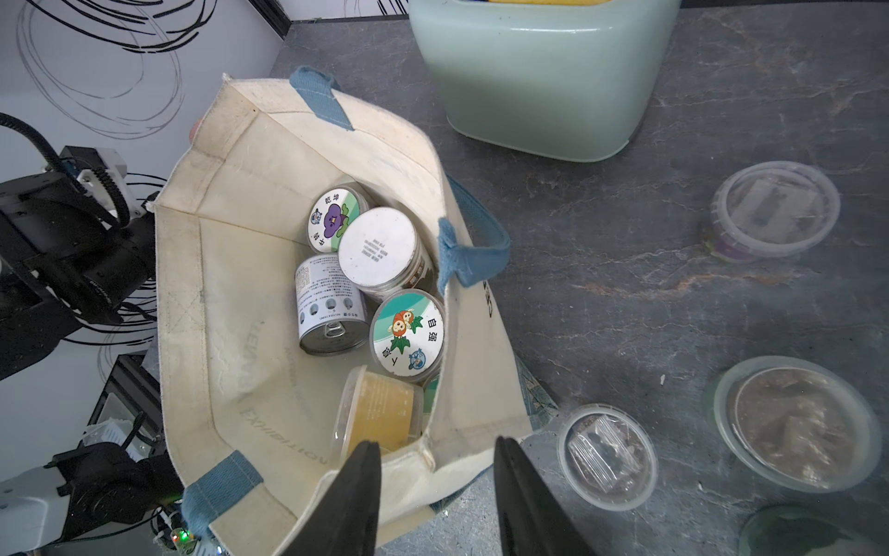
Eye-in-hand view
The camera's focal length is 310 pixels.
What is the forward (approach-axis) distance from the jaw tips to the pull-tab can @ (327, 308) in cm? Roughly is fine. 20
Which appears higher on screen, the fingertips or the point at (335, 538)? the fingertips
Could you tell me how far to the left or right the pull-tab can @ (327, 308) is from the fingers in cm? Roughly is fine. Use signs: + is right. -11
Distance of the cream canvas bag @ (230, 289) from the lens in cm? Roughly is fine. 29
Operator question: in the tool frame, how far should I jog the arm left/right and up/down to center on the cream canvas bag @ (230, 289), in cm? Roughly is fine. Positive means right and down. -19, 5
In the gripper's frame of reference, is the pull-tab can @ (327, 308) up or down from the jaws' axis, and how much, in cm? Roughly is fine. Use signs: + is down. 8
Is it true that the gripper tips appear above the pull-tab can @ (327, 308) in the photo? no
